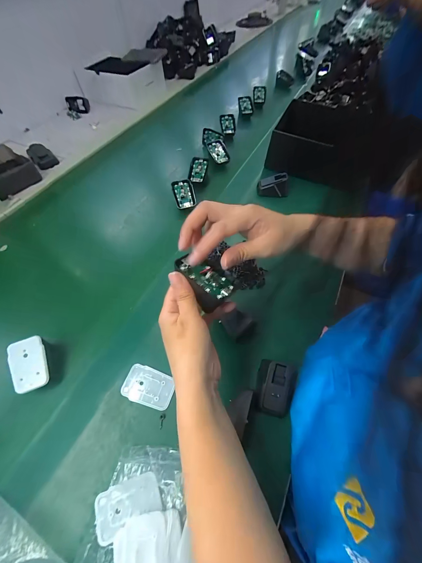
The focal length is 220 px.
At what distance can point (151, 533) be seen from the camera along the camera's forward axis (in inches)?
9.22

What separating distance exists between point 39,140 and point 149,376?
79.5 cm

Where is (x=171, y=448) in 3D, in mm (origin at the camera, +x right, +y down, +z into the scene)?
(-49, 206, 276)

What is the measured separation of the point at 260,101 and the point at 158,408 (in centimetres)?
94.1

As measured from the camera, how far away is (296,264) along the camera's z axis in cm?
38.3

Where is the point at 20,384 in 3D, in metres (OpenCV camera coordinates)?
(-0.253, 0.137, 0.298)

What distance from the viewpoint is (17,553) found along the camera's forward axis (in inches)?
8.98

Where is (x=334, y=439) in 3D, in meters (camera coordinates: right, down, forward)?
(0.100, 0.128, 0.181)

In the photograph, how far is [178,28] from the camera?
0.905 metres

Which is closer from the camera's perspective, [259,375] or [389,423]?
[389,423]

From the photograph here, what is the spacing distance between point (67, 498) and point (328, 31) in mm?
1871

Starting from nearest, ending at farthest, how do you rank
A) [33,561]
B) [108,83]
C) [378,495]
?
[378,495]
[33,561]
[108,83]

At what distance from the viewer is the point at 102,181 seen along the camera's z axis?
70.2cm

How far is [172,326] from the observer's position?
0.718 feet

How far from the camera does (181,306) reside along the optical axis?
8.83 inches

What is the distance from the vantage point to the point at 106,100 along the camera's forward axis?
786 millimetres

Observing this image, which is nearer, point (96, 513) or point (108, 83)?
point (96, 513)

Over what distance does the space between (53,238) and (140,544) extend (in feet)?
2.363

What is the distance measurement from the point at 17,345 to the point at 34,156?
20.69 inches

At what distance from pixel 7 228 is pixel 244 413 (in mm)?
720

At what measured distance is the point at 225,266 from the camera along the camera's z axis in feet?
0.746

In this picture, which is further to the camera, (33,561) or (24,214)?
(24,214)

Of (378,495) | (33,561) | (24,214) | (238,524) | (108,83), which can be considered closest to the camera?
(378,495)
